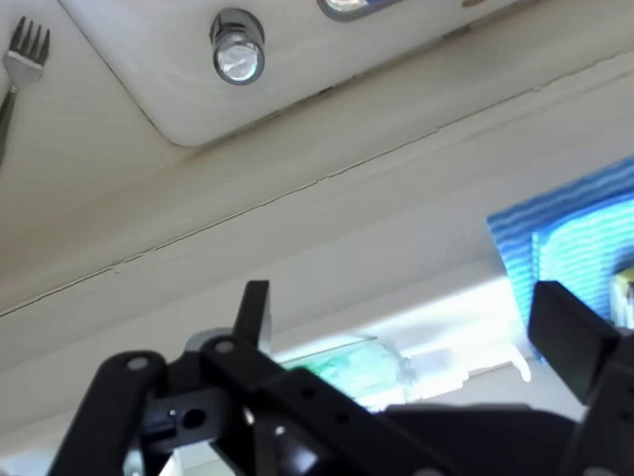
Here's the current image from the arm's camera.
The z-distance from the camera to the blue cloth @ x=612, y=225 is 10 inches.
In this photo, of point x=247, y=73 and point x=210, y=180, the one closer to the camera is point x=247, y=73.
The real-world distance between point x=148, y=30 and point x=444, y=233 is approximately 12 inches.
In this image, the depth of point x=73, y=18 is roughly 16 inches.
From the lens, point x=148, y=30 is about 16 inches away.
